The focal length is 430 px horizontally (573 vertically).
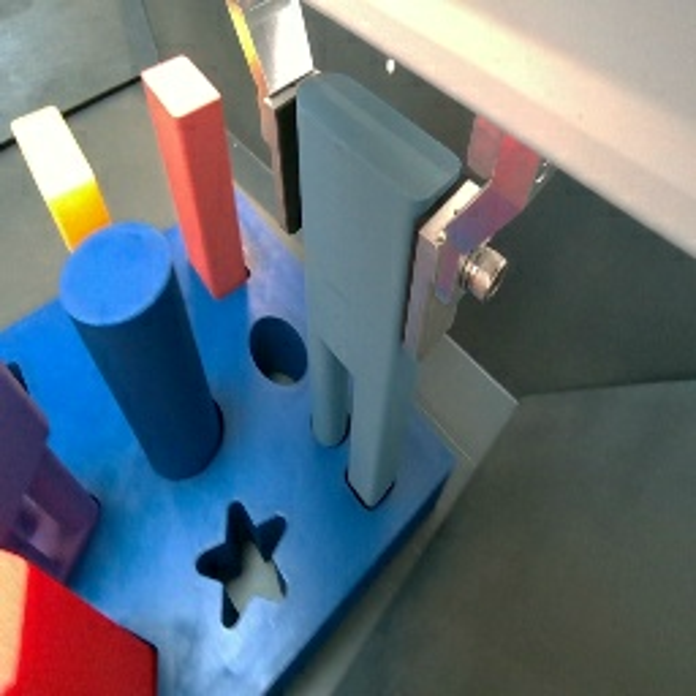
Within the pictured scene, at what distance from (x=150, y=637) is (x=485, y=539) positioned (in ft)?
0.569

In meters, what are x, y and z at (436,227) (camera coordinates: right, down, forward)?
(0.024, -0.023, 0.107)

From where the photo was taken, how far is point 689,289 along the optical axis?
0.223 m

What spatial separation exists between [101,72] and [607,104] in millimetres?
551

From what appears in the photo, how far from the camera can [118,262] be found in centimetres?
16.1

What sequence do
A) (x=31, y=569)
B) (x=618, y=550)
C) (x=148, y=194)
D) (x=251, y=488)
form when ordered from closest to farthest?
(x=31, y=569), (x=618, y=550), (x=251, y=488), (x=148, y=194)

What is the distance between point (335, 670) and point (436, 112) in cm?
26.9

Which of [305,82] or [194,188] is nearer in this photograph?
[305,82]

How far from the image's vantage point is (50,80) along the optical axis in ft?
1.466

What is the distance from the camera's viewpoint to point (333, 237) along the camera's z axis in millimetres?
137

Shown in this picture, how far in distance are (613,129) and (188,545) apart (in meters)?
0.213

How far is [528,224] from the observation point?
270 millimetres

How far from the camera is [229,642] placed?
193mm

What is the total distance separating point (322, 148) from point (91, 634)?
13.7 cm

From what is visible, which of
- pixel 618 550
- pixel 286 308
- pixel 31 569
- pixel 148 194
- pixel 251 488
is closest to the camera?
pixel 31 569

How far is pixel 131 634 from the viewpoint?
0.554 feet

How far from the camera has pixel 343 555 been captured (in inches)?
8.37

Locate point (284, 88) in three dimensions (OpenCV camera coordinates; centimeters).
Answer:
(-1.7, -6.0, 13.0)

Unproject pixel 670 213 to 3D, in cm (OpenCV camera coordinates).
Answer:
(4.9, -1.5, 6.2)

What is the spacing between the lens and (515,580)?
0.205 meters

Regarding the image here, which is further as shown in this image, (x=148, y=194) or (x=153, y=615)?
(x=148, y=194)

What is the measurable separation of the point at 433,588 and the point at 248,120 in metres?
0.363

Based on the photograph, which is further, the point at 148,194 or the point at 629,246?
the point at 148,194
